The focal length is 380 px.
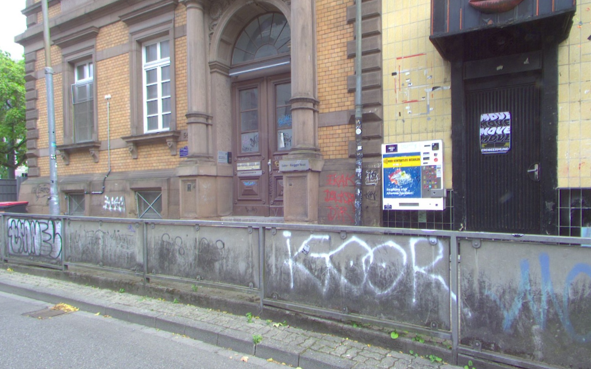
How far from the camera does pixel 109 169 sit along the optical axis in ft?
33.5

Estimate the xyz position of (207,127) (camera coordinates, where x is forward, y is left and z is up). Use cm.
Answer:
(837, 193, 121)

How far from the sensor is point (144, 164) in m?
9.60

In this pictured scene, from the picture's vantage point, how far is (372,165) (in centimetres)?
651

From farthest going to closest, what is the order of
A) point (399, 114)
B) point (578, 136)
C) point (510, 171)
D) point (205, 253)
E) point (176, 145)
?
point (176, 145)
point (399, 114)
point (510, 171)
point (578, 136)
point (205, 253)

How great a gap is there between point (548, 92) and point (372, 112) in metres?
2.55

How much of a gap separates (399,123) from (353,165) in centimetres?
104

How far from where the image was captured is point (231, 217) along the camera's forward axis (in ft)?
27.7

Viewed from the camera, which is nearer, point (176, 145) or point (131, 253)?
point (131, 253)

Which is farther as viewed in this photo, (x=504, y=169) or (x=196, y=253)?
(x=504, y=169)

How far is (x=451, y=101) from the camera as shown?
6.00 meters

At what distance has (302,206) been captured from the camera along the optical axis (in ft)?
22.2

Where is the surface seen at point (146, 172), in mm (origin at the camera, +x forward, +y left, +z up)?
(9422, 3697, 272)

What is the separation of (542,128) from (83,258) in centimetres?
732

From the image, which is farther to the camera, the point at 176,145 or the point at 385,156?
the point at 176,145

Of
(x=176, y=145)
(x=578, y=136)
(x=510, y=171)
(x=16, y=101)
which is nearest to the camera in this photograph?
(x=578, y=136)

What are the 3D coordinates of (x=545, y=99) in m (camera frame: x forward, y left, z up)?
(5.43, -3.60, 1.18)

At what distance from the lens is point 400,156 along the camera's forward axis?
589 centimetres

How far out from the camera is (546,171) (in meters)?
5.39

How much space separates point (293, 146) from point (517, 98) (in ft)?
13.5

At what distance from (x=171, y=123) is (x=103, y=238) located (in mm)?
3883

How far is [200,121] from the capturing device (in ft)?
26.7

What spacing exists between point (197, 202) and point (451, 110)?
5203mm
